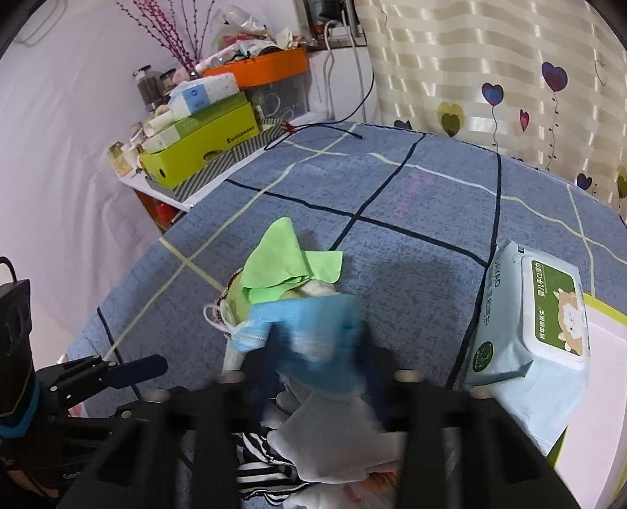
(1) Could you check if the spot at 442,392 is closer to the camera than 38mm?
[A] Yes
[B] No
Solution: [B] No
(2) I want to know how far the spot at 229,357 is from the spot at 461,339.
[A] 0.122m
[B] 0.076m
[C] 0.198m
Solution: [C] 0.198m
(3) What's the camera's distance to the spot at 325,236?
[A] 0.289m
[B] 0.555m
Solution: [A] 0.289m
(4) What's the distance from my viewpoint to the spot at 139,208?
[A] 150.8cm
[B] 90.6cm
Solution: [B] 90.6cm
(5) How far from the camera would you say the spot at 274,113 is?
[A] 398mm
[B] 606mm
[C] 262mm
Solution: [B] 606mm
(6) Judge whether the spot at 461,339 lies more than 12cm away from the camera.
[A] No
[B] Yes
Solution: [B] Yes
